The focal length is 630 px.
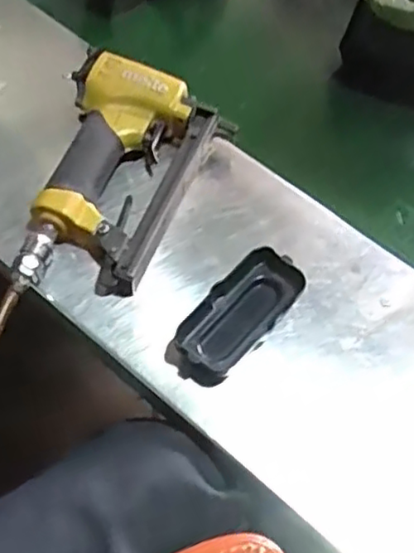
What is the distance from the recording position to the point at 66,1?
2.809ft

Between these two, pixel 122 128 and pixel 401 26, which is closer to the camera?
pixel 122 128

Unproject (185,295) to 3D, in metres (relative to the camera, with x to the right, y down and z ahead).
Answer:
(-0.017, 0.016, 0.506)

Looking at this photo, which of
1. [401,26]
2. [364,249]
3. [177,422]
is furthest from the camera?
[401,26]

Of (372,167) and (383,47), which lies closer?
(383,47)

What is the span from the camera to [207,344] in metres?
0.49

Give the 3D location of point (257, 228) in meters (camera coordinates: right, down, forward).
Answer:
(0.043, -0.040, 0.549)

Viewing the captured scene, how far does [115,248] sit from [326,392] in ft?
0.65

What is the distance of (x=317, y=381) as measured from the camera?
478 millimetres

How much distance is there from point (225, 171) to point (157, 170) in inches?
2.58

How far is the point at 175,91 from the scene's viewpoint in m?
0.57

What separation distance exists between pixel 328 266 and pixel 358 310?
0.150 ft

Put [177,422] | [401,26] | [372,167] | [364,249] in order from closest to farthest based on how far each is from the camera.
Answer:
1. [177,422]
2. [364,249]
3. [401,26]
4. [372,167]

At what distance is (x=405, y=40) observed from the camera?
637 mm

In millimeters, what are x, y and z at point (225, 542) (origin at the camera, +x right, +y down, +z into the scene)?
(11, 163, 370)

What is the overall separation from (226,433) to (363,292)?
0.538 feet

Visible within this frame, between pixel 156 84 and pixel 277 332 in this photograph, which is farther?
pixel 156 84

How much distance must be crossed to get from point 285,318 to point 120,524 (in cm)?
19.9

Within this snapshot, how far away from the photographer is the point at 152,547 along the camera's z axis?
0.42 metres

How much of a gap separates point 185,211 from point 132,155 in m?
0.07

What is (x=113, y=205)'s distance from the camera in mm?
565

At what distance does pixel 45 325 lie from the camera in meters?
1.03

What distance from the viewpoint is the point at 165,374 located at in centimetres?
47.0
